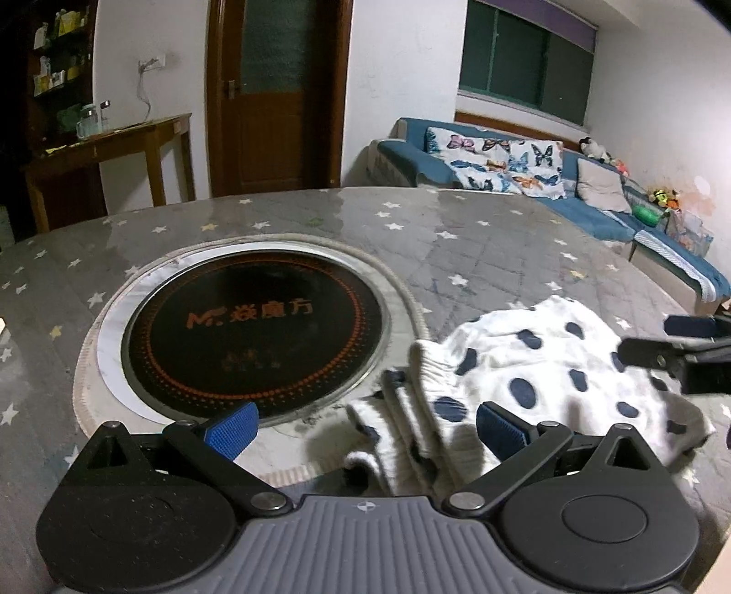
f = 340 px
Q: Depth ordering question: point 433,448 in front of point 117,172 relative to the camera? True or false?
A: true
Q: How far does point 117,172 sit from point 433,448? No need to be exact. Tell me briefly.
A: Estimated: 2.4 metres.
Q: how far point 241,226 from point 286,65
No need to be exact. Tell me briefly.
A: Straight line: 2.0 metres.
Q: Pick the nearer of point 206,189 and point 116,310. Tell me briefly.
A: Point 116,310, by the look of it.
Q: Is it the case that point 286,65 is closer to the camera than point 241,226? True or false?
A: false
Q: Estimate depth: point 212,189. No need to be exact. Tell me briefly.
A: Estimated at 1.9 metres.
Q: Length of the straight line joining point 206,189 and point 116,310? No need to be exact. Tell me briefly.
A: roughly 2.0 metres
